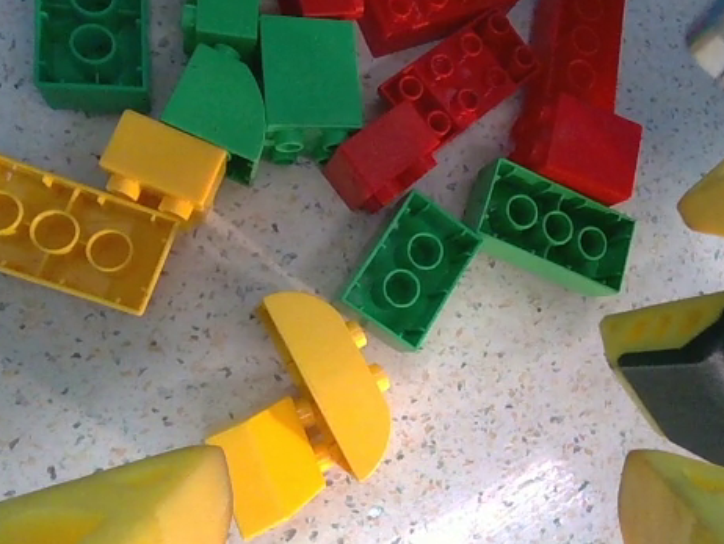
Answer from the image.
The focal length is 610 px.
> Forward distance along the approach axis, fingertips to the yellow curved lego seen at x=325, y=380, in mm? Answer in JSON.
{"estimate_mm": 81}
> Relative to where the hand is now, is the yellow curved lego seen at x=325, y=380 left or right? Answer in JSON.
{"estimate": "left"}
